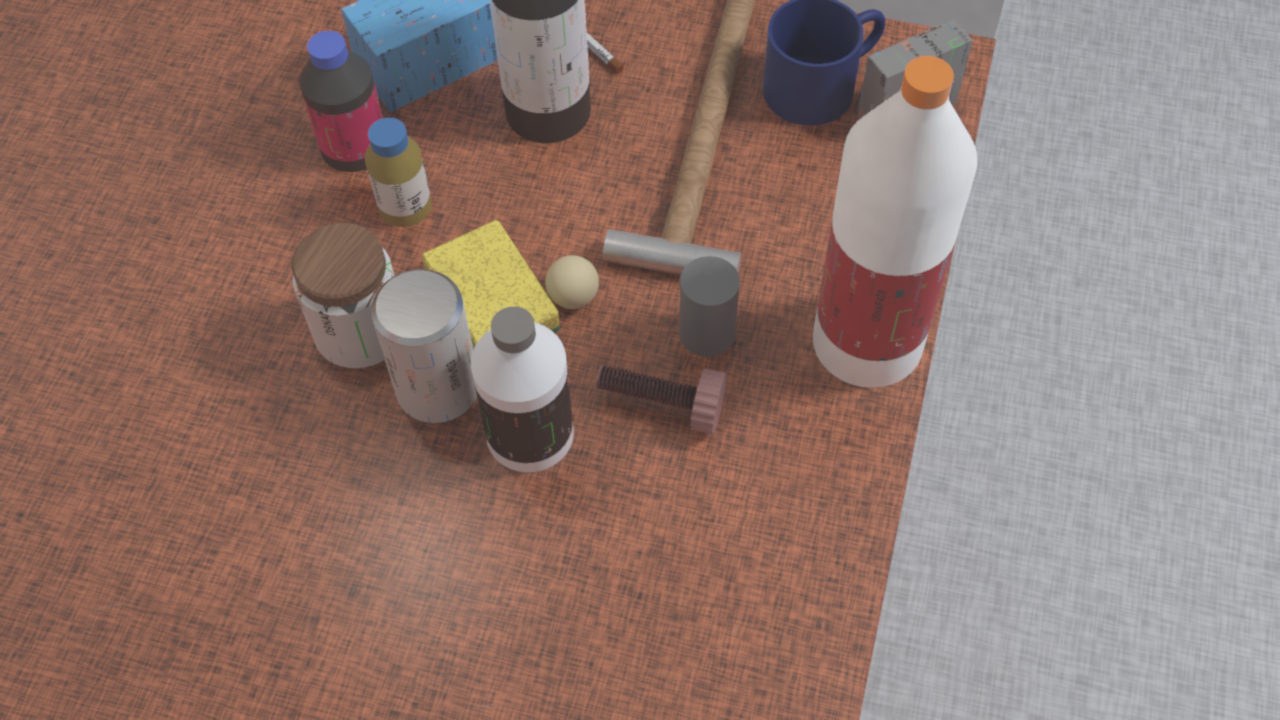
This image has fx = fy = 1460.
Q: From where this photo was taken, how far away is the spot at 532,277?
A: 117.4 cm
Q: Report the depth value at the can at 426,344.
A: 103.4 cm
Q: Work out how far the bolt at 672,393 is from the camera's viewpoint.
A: 111.2 cm
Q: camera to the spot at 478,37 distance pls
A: 129.1 cm
